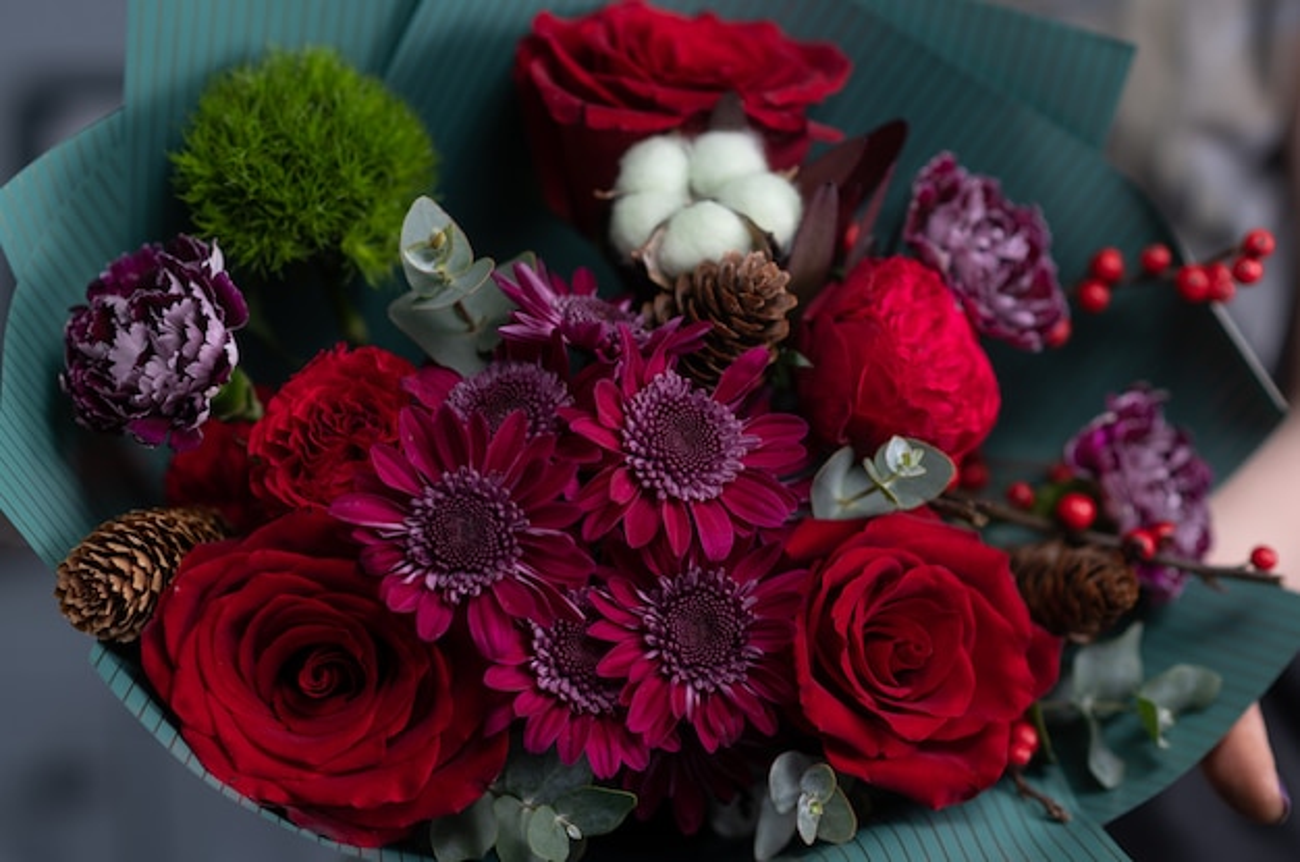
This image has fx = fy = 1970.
[request] Is the green foliage at (x=304, y=165)'s width under 0.03 meters? Reply YES or NO.
[reply] NO
[request] Counting whichever dimension is longest, which is bigger, the red rose at (x=316, y=686) or the small pine cone at (x=129, y=568)?
[reply] The red rose
[request] Work out how far the red rose at (x=316, y=686) is from the camera's viewpoint.
[reply] 0.47 meters
